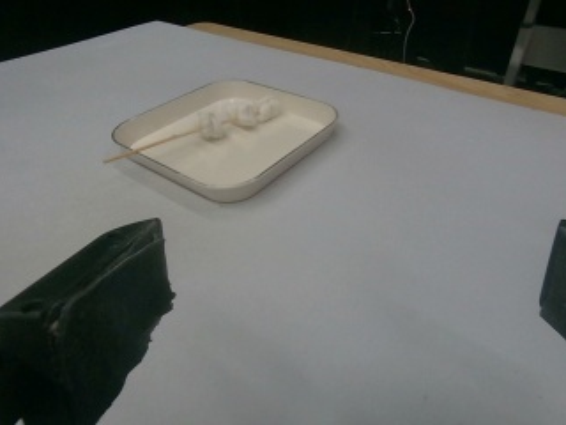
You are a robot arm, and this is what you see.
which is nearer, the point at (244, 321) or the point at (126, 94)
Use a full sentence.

Of the two, the point at (244, 321) and the point at (126, 94), the one nearest the camera is the point at (244, 321).

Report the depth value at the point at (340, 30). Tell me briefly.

The point at (340, 30) sits 1579 mm from the camera.

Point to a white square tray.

(289, 163)

